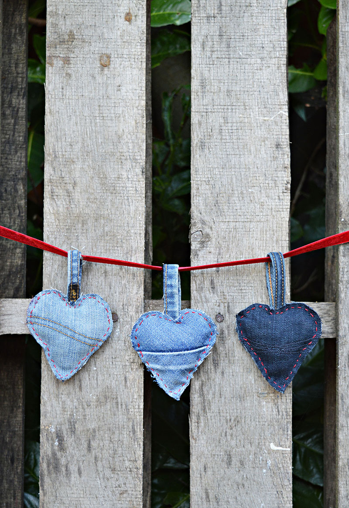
Planning a pinch grasp on the light blue denim heart at 172,338: how wide is it?
Maybe 82 mm.
distance from camera to the light blue denim heart at 172,338?
It's roughly 600 mm from the lens.
